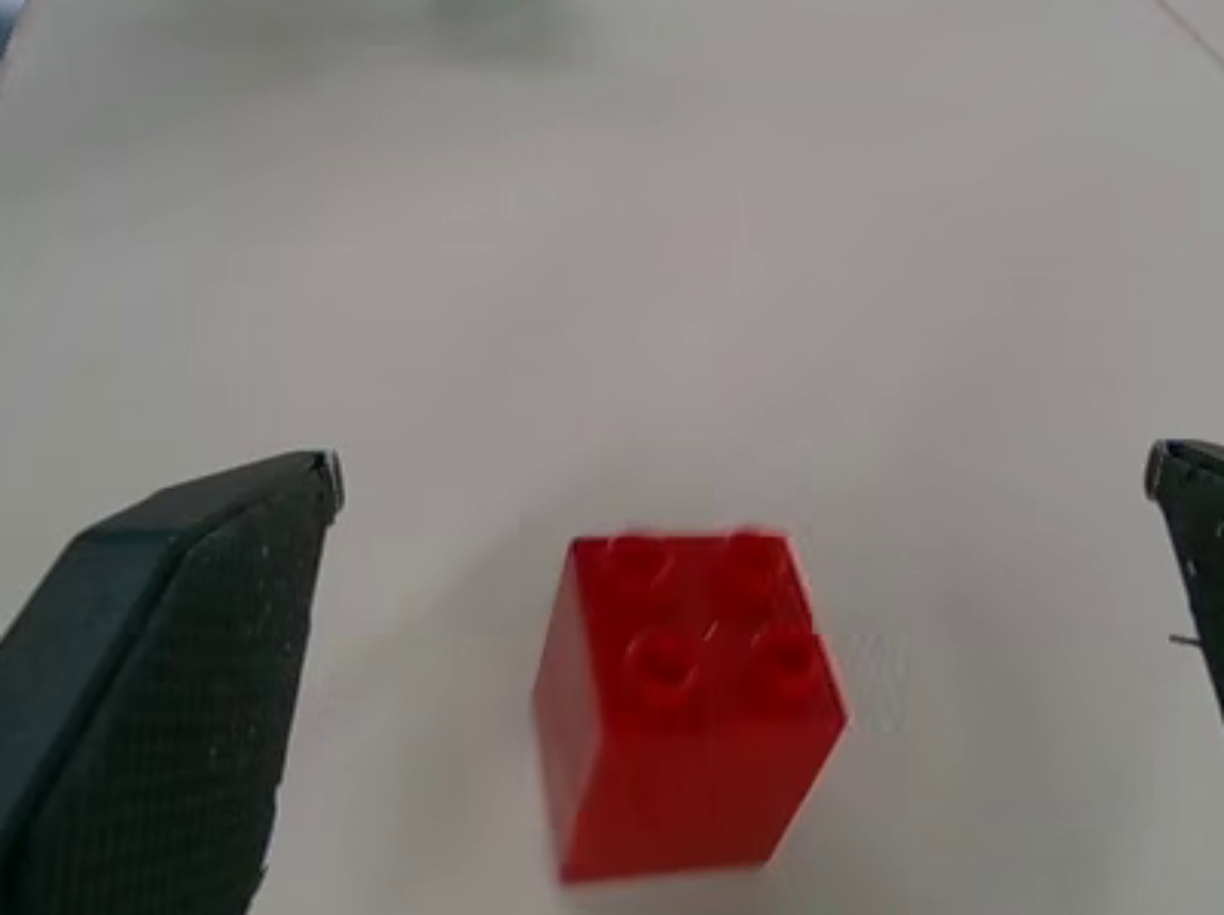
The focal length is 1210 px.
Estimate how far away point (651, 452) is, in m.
0.225
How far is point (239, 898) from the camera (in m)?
0.079
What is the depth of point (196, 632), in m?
0.073
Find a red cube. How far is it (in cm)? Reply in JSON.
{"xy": [685, 703], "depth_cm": 14.2}
